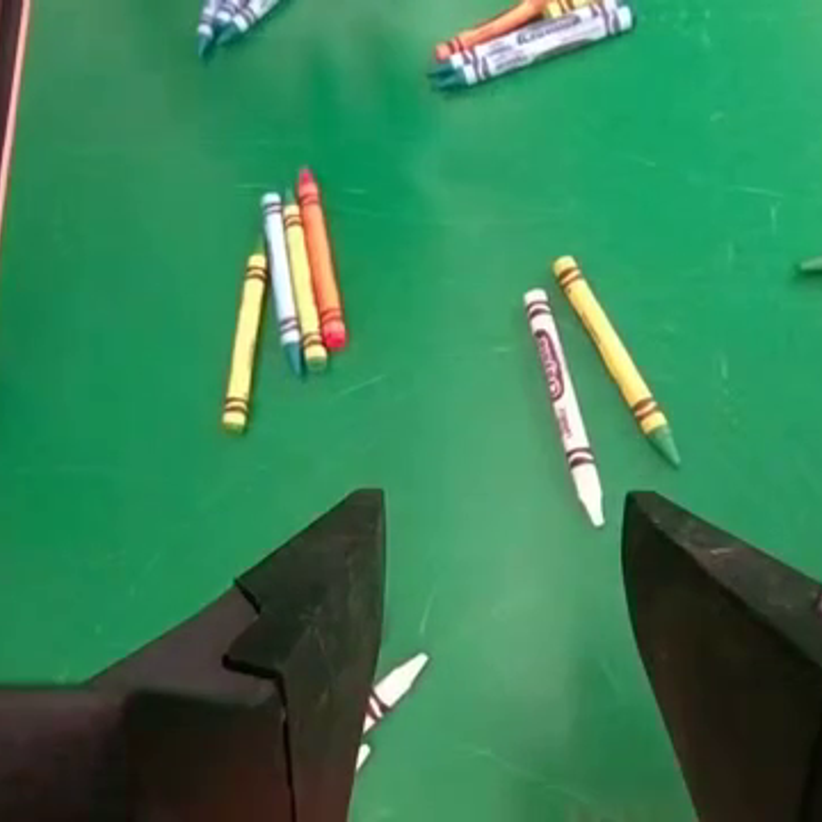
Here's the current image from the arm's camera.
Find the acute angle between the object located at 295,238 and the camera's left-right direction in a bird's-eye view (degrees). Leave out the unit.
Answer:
79
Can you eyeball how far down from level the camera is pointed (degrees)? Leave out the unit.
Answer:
64
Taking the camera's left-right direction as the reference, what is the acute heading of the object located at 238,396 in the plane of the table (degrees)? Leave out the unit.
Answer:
87
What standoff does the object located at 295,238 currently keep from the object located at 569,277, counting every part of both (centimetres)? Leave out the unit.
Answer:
9.5
